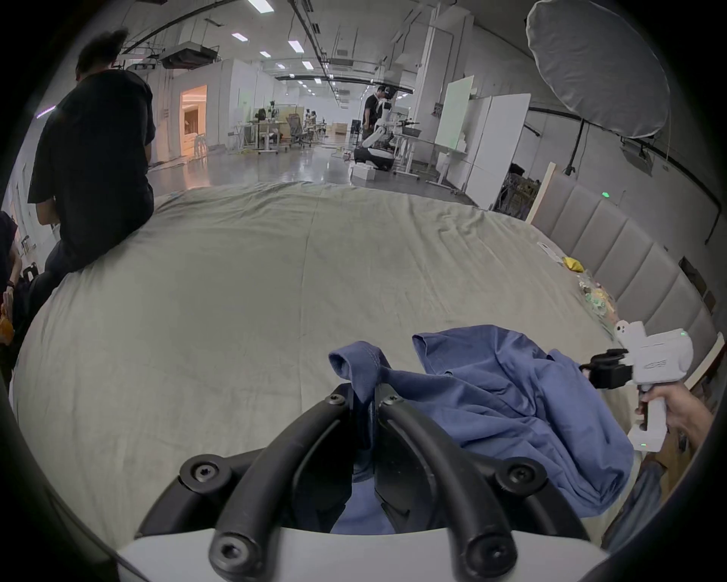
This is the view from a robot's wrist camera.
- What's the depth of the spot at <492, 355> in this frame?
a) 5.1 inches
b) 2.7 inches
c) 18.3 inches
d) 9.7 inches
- d) 9.7 inches
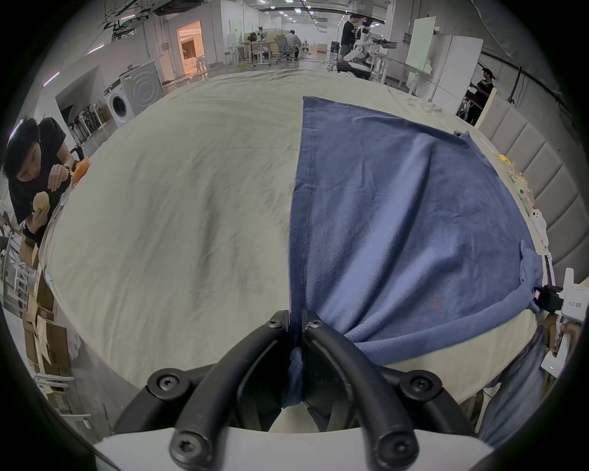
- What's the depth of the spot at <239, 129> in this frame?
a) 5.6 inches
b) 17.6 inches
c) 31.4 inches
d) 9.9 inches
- d) 9.9 inches
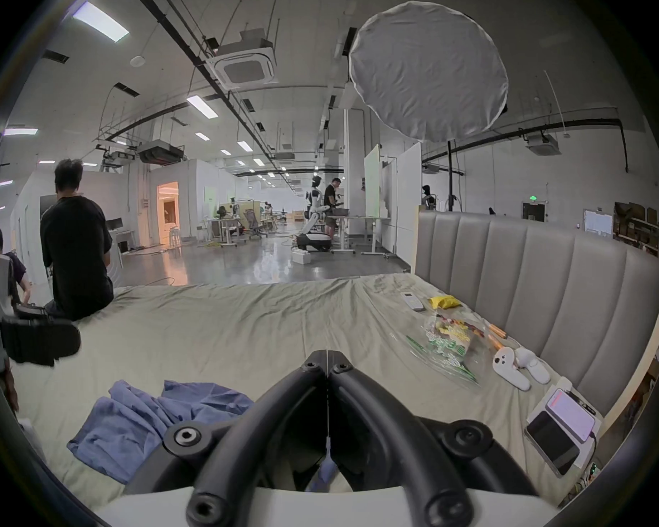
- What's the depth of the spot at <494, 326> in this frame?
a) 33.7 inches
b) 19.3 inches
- b) 19.3 inches
